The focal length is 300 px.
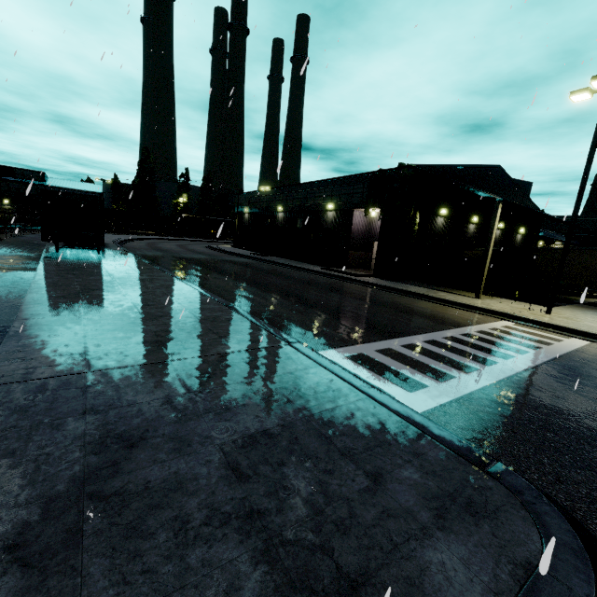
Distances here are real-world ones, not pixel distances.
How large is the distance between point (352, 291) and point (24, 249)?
2376cm

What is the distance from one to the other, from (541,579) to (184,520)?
2.85 m

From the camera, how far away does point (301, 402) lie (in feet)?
14.7

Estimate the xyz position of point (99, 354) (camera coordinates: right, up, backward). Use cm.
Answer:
(-358, -101, -536)

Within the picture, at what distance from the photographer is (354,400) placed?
4.70 m

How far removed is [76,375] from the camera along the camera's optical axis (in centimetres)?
462

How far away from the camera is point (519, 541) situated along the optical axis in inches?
103

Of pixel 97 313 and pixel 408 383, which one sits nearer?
pixel 408 383

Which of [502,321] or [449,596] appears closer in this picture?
[449,596]

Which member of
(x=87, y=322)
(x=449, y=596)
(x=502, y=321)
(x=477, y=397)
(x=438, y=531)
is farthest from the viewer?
(x=502, y=321)

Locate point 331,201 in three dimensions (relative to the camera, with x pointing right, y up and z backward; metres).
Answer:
(3.03, 8.91, -27.28)

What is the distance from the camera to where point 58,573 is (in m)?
2.05

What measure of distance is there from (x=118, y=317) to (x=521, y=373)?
33.0ft

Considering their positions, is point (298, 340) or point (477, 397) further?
point (298, 340)

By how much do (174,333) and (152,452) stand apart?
3.90 m

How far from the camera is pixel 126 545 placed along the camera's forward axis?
227 centimetres

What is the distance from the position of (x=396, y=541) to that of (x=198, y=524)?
167 cm

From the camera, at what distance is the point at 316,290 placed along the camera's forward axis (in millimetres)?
16062

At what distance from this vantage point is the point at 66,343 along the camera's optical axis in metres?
5.70

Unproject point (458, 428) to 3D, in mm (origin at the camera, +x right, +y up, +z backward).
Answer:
(2512, -2043, -4688)

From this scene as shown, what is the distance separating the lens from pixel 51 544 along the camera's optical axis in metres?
2.23

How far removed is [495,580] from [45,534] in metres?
3.47

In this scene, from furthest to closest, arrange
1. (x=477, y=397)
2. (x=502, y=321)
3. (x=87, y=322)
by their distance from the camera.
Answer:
(x=502, y=321), (x=87, y=322), (x=477, y=397)
